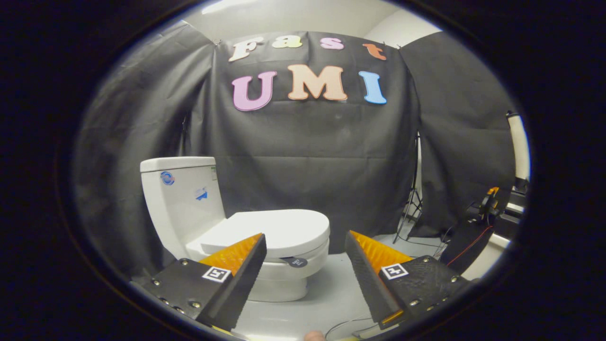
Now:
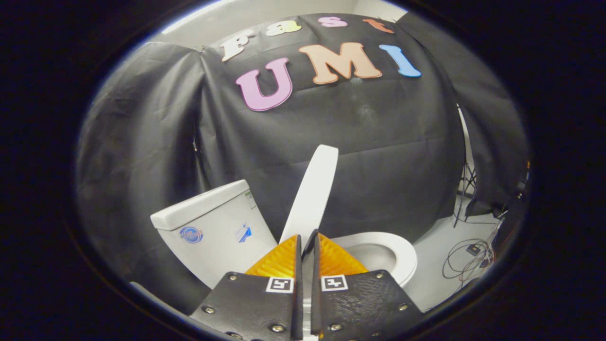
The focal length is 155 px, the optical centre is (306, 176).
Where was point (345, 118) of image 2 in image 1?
[303, 129]
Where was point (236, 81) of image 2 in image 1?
[232, 82]
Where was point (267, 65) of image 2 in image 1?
[259, 75]
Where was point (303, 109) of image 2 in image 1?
[274, 116]
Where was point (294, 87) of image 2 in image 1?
[272, 98]
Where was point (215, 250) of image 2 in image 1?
[178, 195]
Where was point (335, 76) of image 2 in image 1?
[306, 95]
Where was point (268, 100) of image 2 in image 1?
[250, 103]
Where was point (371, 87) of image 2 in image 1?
[334, 107]
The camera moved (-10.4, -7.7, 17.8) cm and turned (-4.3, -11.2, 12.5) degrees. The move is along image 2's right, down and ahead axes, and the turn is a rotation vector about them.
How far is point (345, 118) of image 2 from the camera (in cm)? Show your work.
Match in image 1: (303, 129)
Lens distortion: too large to triangulate
Depth ≈ 63.5 cm
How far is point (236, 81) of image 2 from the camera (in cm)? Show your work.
Match in image 1: (232, 82)
Lens distortion: too large to triangulate
Depth ≈ 68.2 cm
